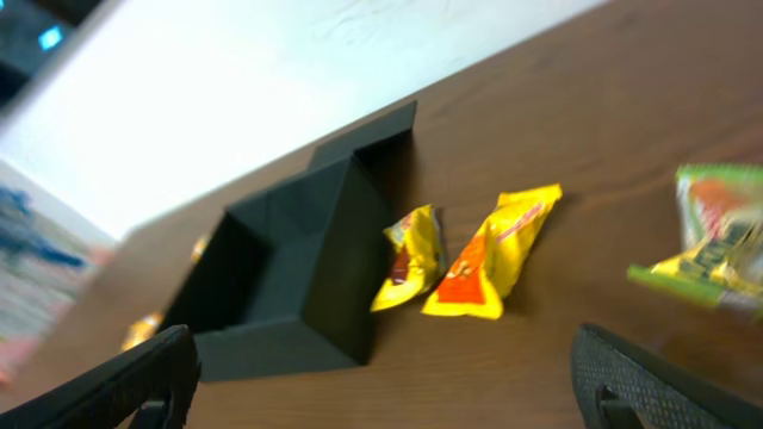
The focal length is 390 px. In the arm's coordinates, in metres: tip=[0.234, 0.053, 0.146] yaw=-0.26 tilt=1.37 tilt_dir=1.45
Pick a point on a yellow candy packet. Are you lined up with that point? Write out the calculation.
Yellow candy packet: at (478, 284)
Where the gripper would land if lowered vertically: below the picture
Error right in the picture ~ -0.004 m
Error up in the picture ~ 0.115 m
Picture right, in the arm's axes = (cos(yaw), sin(yaw)) = (cos(-0.26), sin(-0.26)) = (0.966, -0.257)
Picture up, in the arm's axes = (-sin(yaw), cos(yaw)) = (0.257, 0.966)
Move = error right * picture right + error up * picture up = -0.004 * (0.966, -0.257) + 0.115 * (0.257, 0.966) = (0.026, 0.112) m
Target = tip + move = (0.234, 0.053) + (0.026, 0.112) = (0.260, 0.165) m
Length of the move = sqrt(0.026**2 + 0.112**2) = 0.115 m
Lined up (within 0.02 m)? 0.115 >= 0.02, so no
